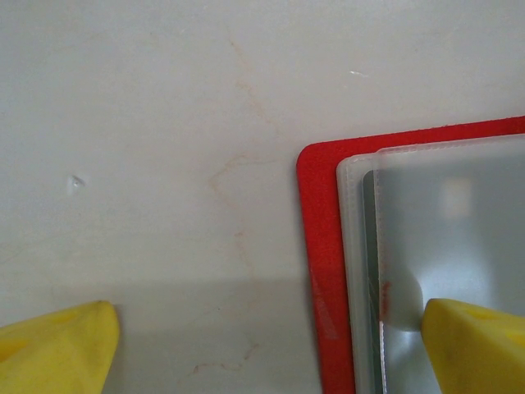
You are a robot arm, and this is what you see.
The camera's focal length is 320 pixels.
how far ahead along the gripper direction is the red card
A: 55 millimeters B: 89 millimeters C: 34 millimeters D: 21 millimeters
D
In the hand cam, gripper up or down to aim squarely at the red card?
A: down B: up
B
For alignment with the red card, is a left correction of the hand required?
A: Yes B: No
B
